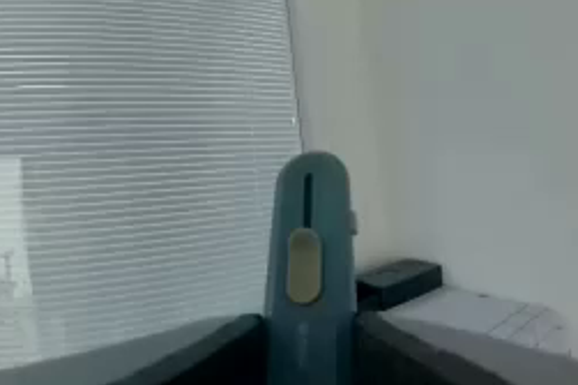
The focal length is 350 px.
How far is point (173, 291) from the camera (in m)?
0.883
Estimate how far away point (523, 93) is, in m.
0.738
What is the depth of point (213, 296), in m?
0.930
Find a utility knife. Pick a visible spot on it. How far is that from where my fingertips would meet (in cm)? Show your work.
Where the fingertips would meet: pixel (287, 313), depth ≈ 10.7 cm
Utility knife: pixel (309, 259), depth ≈ 10.9 cm
Forward = object depth − fingertip depth = 10.9 − 10.7 = 0.2 cm
Right of the fingertips ≈ 0.7 cm
Down from the fingertips ≈ -1.8 cm
Straight-line distance = √(forward² + right² + down²) = √(0.2² + 0.7² + (-1.8)²) = 1.9 cm
